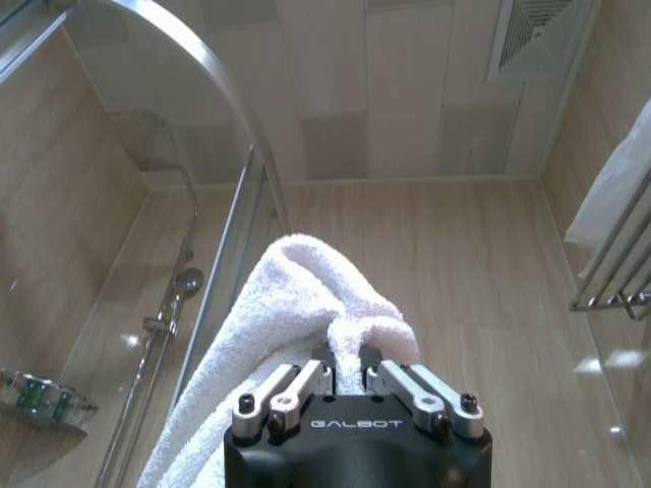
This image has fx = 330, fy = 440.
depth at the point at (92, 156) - 4.7 feet
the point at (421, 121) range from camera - 4.5 feet
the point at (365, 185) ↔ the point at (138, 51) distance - 3.4 feet
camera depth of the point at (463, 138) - 4.6 feet
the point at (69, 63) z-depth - 4.4 feet
